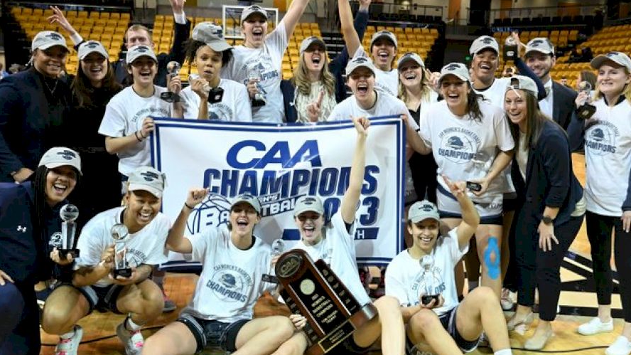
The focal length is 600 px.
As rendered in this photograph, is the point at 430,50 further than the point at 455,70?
Yes

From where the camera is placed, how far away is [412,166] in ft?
13.0

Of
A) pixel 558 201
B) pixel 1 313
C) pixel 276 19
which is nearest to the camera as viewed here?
pixel 1 313

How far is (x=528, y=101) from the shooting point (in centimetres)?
334

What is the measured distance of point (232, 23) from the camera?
18.7 metres

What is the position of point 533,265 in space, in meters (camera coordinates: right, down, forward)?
(1.31, 0.53, 3.55)

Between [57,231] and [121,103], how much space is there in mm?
916

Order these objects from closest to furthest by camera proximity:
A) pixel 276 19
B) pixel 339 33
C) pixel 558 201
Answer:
1. pixel 558 201
2. pixel 276 19
3. pixel 339 33

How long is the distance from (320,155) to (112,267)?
140 centimetres

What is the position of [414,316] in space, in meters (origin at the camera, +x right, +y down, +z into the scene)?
(0.50, 0.70, 2.97)

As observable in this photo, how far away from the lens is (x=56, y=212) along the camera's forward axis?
10.1ft

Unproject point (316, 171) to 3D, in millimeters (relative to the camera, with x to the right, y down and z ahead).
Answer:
(7, -39, 3698)

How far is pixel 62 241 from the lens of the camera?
9.46 feet

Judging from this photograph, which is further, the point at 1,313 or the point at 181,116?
the point at 181,116

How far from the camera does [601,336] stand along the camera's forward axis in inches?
147

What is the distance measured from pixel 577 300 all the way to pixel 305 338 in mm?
2480

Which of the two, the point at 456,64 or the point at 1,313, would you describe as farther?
the point at 456,64

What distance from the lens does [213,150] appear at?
3671 mm

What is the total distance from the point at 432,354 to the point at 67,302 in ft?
6.28

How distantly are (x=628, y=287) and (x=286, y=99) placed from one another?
2489mm

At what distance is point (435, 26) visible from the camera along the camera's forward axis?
2327cm

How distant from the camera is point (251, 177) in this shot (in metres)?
3.68

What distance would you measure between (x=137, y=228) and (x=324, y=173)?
45.9 inches
